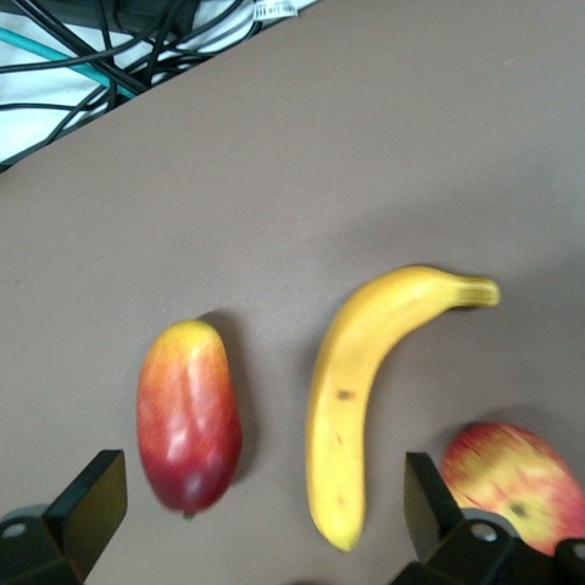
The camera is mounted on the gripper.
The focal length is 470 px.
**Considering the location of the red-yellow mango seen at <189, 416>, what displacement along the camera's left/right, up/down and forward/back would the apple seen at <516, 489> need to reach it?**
left 17.5 centimetres, up 2.7 centimetres, forward 4.3 centimetres

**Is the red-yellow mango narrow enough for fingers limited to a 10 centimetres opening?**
yes

